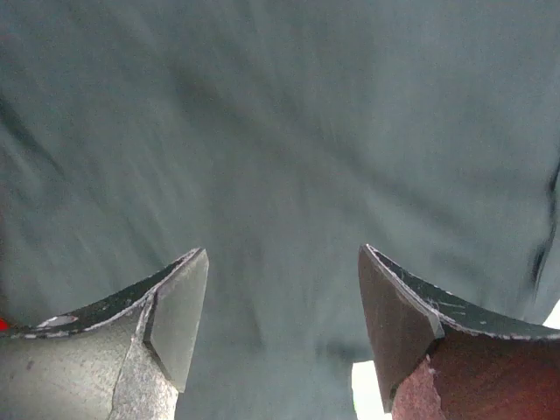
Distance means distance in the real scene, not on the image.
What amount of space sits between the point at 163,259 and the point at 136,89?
0.121 m

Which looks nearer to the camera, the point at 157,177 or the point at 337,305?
the point at 157,177

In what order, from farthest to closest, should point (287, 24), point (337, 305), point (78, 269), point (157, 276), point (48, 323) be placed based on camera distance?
point (337, 305), point (78, 269), point (287, 24), point (157, 276), point (48, 323)

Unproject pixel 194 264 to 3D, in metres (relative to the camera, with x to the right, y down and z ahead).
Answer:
(-0.033, 0.019, 0.125)

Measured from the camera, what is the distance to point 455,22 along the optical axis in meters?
0.243

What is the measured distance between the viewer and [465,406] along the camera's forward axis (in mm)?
65

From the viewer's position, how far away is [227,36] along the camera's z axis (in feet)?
0.689

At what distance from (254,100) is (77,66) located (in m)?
0.105

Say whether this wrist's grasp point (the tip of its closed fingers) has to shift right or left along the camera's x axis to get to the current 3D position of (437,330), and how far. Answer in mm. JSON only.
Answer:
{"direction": "right", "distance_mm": 33}

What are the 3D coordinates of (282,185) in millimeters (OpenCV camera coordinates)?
(-2, -19, 258)

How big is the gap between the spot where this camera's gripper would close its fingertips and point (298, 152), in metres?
0.119

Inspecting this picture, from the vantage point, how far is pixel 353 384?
371 millimetres

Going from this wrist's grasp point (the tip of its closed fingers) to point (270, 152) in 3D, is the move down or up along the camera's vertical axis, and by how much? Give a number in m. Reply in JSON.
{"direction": "up", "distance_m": 0.061}

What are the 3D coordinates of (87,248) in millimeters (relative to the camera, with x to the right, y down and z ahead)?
(-136, 25, 234)

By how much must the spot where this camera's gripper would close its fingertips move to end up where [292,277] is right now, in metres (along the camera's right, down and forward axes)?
(0.008, 0.038, 0.144)

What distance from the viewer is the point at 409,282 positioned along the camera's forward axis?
0.099 metres

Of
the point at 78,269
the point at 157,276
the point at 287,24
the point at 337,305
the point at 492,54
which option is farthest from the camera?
the point at 337,305

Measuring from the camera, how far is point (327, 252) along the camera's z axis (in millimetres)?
292

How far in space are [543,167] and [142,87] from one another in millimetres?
349

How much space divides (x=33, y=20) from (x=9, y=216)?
4.53 inches

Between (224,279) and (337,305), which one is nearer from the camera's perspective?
(224,279)

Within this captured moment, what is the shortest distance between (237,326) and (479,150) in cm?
25.9

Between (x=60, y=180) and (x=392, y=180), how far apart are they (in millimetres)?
240

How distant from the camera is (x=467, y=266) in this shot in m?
0.343

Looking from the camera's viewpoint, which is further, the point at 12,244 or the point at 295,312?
the point at 295,312

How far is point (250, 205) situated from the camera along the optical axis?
0.846 feet

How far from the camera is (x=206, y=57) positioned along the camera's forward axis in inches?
8.34
